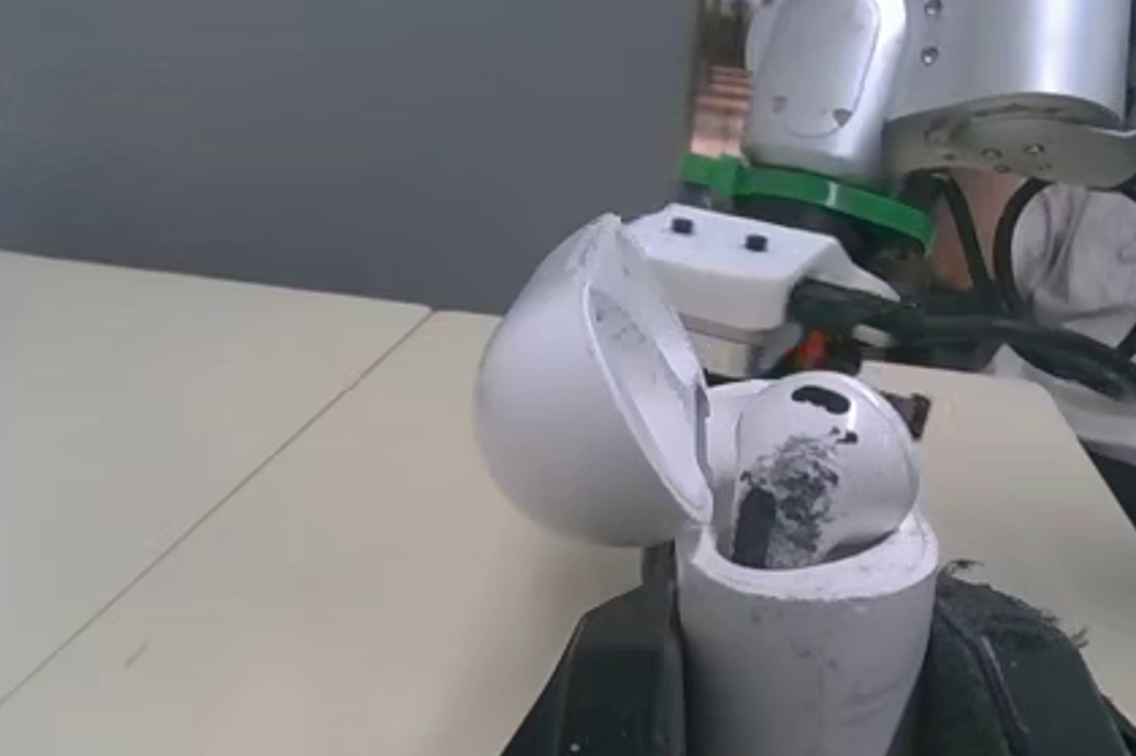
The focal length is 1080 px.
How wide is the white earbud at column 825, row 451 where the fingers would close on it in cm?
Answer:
1.4 cm
